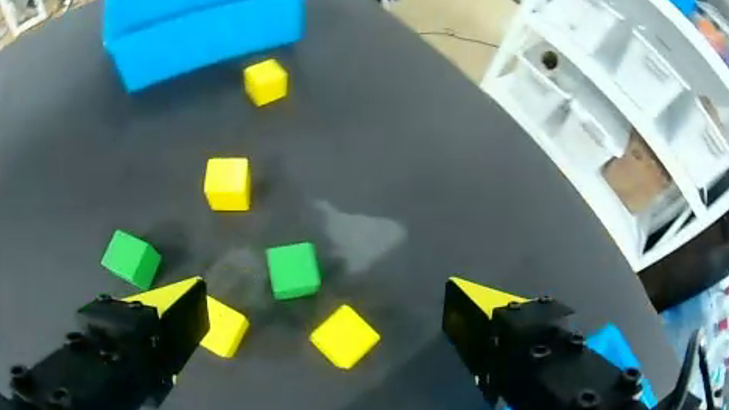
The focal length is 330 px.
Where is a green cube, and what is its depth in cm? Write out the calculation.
Pixel: (293, 272)
Edges: (269, 275), (317, 267)
Size in the image = √((317 − 269)² + (275 − 267)²) = 49 px
Real size ≈ 3.0 cm
Distance from the camera = focal length × real size / size in the image = 330 × 3.0 / 49 = 20.2 cm
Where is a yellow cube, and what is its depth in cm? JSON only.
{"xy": [346, 335], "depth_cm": 17.8}
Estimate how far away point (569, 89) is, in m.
1.076
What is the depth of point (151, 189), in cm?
24.7
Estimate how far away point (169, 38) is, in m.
0.282
